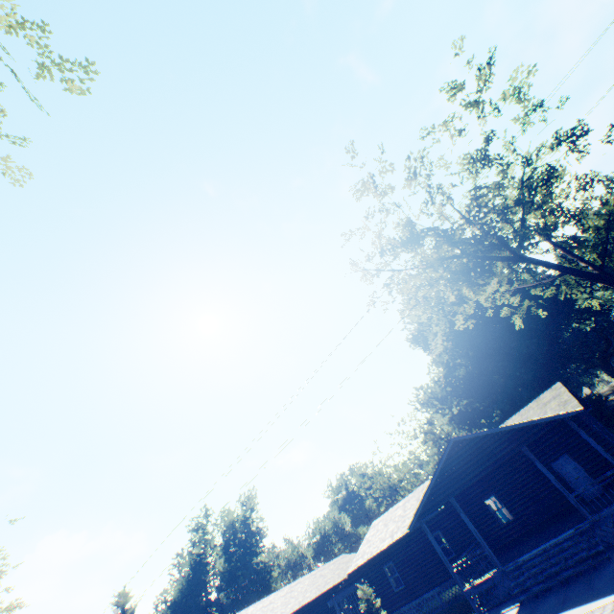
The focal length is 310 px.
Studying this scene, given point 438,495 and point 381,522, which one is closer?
point 438,495

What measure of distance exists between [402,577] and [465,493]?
27.5ft

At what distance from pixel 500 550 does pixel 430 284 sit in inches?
684

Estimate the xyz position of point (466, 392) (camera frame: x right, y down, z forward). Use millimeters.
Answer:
(19138, 10287, 36781)

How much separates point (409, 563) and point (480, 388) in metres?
19.9

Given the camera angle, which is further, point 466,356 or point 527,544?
point 466,356

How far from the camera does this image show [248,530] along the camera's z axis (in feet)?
244

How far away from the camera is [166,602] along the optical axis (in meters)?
63.9

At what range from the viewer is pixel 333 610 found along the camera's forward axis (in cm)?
2972

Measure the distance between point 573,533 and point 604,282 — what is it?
454 inches

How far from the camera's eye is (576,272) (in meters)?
15.3

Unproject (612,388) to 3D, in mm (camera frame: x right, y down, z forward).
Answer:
(41430, 10992, 41625)

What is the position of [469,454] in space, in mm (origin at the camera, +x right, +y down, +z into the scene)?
(9178, 8312, 17328)

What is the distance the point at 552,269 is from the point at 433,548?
67.2ft

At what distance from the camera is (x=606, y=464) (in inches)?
670

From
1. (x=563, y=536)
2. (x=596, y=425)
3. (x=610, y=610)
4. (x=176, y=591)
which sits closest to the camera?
(x=610, y=610)

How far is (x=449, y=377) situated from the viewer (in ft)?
124

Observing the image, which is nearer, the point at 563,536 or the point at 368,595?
the point at 563,536

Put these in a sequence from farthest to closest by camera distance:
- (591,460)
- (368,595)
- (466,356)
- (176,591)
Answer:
(176,591)
(466,356)
(591,460)
(368,595)

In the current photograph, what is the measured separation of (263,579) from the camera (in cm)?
6744

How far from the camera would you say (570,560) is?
507 inches

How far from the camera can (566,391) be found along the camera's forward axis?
20.5m

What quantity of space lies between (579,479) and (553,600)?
834cm
